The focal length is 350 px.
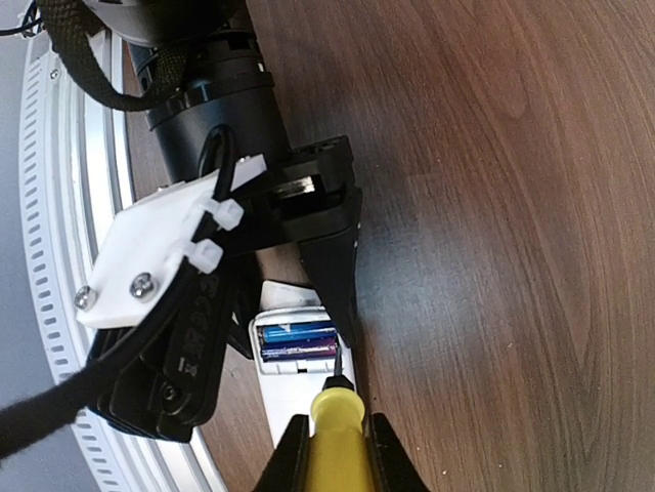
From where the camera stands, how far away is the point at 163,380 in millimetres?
69

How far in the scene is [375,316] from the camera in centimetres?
20.2

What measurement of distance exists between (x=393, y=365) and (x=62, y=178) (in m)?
0.28

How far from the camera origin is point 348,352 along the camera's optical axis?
179 millimetres

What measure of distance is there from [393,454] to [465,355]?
149 millimetres

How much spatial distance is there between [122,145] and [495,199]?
0.26 meters

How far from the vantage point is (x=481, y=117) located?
0.20 m

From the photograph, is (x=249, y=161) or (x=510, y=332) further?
(x=510, y=332)

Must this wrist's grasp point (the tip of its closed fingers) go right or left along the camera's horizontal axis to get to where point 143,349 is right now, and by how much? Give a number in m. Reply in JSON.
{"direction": "left", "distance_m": 0.040}

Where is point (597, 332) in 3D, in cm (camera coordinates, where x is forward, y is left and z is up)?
(19.3, -19.0, -6.3)

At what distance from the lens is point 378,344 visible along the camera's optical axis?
0.659 feet

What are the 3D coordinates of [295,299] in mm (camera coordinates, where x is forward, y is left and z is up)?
(186, 20, -30)

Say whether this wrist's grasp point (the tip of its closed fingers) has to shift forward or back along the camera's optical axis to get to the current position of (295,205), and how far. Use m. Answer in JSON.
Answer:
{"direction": "forward", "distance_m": 0.033}

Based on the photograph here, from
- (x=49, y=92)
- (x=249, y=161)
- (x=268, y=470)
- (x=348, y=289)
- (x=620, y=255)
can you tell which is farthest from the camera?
(x=49, y=92)

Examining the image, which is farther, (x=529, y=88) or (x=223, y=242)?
(x=529, y=88)

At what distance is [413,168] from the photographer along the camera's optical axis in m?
0.20

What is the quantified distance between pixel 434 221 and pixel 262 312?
0.370ft

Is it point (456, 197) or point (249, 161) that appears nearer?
point (249, 161)

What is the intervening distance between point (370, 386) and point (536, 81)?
0.784ft

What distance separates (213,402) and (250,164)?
7.4cm

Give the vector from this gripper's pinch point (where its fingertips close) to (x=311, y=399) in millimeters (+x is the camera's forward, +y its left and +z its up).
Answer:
(89, 13, -32)

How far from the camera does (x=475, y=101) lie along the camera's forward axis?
20.4 cm

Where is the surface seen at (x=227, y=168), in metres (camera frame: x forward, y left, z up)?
(0.092, 0.029, 0.021)

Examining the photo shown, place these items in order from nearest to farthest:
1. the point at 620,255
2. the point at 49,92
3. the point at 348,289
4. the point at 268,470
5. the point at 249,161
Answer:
the point at 268,470, the point at 249,161, the point at 348,289, the point at 620,255, the point at 49,92

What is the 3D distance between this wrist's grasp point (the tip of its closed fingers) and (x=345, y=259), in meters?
0.06

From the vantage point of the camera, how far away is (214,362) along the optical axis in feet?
0.27

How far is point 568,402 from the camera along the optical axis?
0.630 ft
